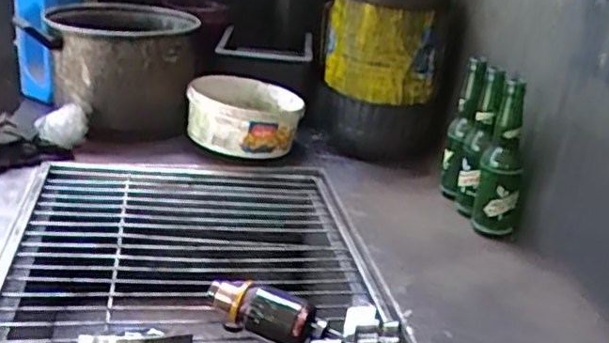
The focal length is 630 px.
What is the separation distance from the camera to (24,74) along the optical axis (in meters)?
1.246

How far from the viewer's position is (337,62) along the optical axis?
3.556ft

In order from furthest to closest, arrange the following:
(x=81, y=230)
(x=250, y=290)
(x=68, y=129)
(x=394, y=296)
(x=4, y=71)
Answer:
1. (x=4, y=71)
2. (x=68, y=129)
3. (x=81, y=230)
4. (x=394, y=296)
5. (x=250, y=290)

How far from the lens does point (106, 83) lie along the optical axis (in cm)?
104.0

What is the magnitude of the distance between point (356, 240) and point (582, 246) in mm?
297

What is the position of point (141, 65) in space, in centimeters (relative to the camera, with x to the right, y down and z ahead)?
(-26.6, -17.4, 104.2)

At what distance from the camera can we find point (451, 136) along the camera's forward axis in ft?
3.042

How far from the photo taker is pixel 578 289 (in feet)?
2.484

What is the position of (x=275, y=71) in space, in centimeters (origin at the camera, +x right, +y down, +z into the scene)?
(-5.3, -18.6, 117.8)

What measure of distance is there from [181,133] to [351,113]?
0.293 metres

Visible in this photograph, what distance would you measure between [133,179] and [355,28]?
42.1 cm

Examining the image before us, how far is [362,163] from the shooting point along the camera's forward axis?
108.7 centimetres

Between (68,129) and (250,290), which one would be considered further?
(68,129)

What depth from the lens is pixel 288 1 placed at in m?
1.450

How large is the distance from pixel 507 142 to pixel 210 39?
2.354 feet

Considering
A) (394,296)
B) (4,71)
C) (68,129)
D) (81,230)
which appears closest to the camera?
(394,296)

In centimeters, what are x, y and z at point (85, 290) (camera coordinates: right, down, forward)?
(-24.7, 13.5, 72.1)

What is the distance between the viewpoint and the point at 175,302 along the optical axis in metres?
0.703

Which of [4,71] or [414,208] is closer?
[414,208]

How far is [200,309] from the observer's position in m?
0.689

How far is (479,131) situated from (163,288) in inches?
18.20

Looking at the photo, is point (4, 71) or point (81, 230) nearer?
point (81, 230)

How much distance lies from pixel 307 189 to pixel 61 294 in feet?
1.401
